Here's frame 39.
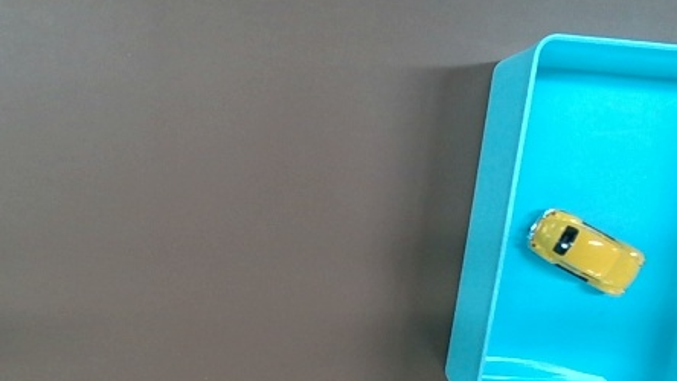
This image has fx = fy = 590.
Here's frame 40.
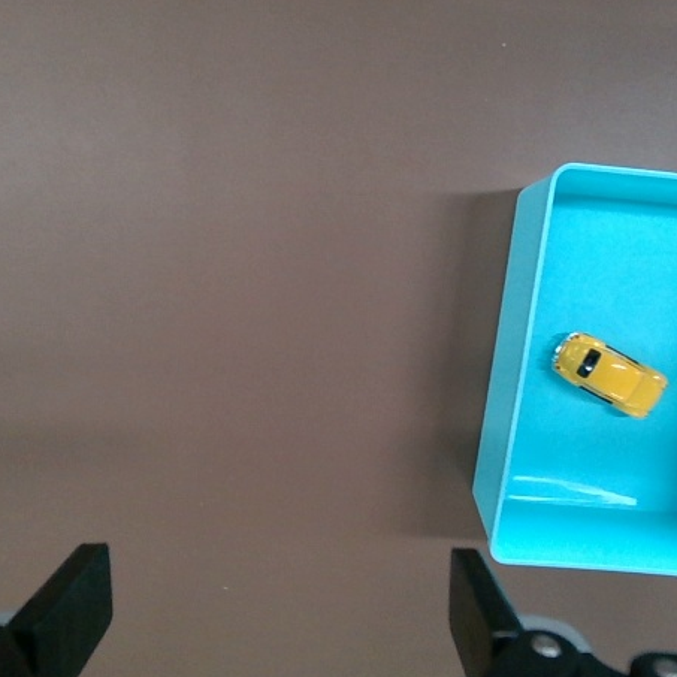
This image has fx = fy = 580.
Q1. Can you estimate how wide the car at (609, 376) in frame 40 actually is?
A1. A gripper closing on the car at (609, 376) in frame 40 needs an opening of about 1.7in.

